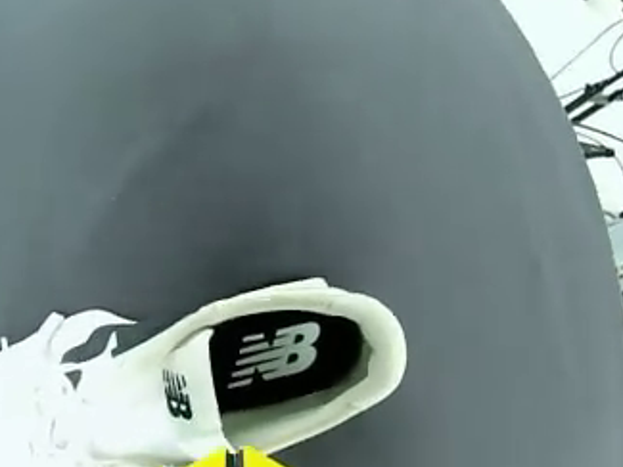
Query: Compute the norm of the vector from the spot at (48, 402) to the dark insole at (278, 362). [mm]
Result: About 144 mm.
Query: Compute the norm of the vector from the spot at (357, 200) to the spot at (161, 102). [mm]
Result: About 168 mm.
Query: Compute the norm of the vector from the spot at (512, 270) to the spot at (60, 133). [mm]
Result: About 390 mm.
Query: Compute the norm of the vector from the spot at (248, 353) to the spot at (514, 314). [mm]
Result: About 235 mm.
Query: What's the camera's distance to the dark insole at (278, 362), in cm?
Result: About 22.4 cm.
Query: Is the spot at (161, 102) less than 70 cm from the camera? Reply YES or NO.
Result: YES.
